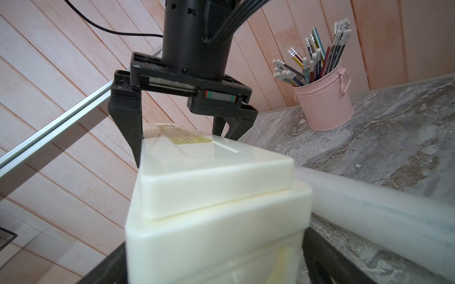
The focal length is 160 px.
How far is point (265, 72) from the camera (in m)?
0.565
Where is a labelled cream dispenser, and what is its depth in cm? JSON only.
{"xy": [223, 188], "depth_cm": 6.2}
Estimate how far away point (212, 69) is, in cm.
11.5
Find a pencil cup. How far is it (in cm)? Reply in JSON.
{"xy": [323, 98], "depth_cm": 31.7}
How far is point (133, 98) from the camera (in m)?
0.115
